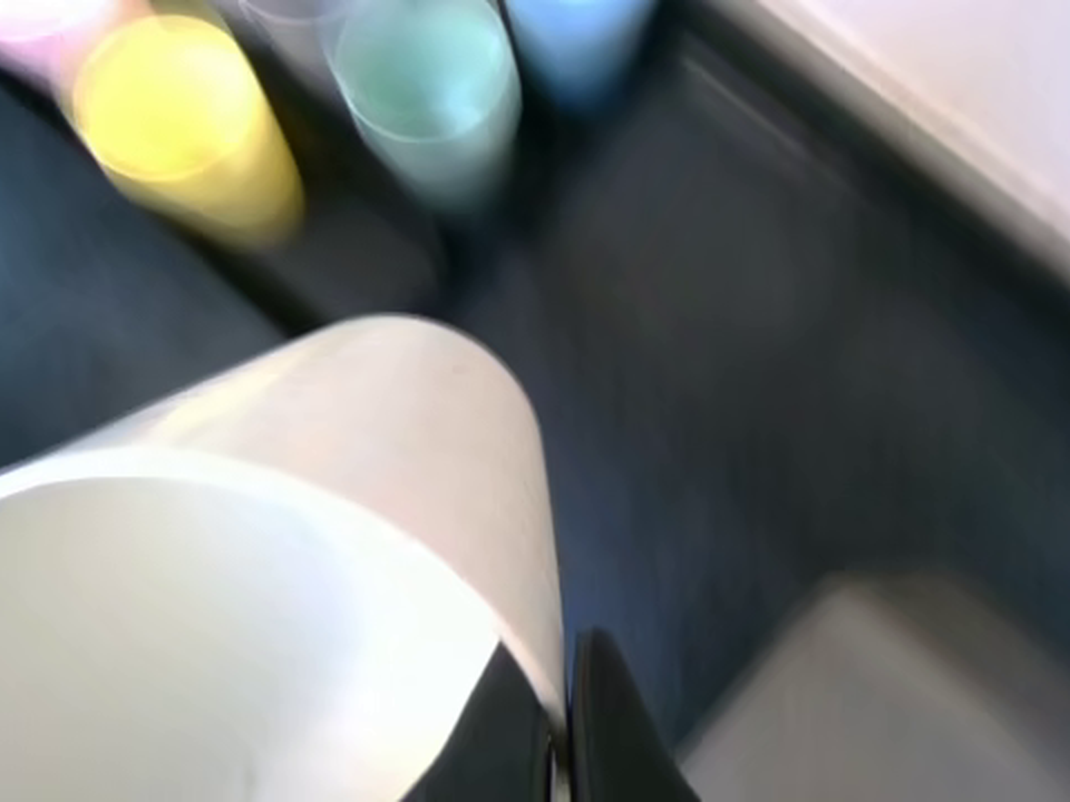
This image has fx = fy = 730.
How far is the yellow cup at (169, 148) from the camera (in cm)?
30.6
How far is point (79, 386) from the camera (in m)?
0.370
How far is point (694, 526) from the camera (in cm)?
36.3
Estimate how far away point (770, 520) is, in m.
0.363
